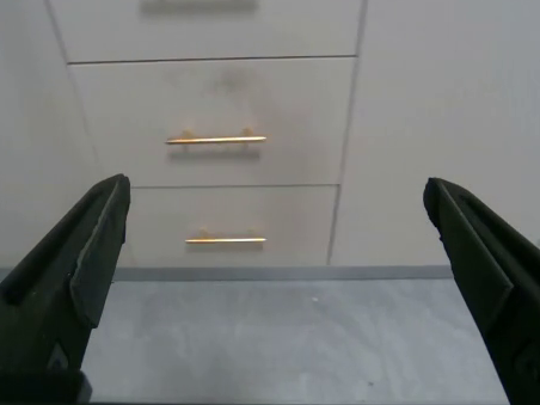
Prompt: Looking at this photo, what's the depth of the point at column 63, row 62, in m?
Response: It's about 0.548 meters away.

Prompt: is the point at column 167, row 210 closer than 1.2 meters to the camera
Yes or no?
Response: Yes

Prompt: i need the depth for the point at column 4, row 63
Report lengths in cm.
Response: 54.6 centimeters, roughly.

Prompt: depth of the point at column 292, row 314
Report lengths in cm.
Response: Somewhere near 81.7 centimeters.

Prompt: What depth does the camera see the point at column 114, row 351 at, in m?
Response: Depth: 0.748 meters.

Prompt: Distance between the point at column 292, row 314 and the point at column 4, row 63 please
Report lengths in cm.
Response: It's about 67.1 centimeters.

